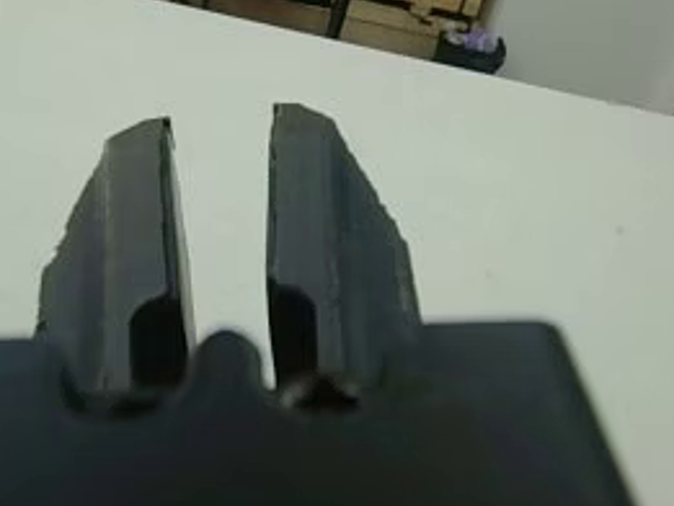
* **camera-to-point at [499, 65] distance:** 2.8 meters
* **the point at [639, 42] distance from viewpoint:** 2.4 meters
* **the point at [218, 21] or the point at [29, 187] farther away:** the point at [218, 21]
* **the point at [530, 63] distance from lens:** 2.8 meters
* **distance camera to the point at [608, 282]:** 0.4 meters
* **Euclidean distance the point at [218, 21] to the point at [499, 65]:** 2.4 meters
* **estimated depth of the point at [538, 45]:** 2.8 meters
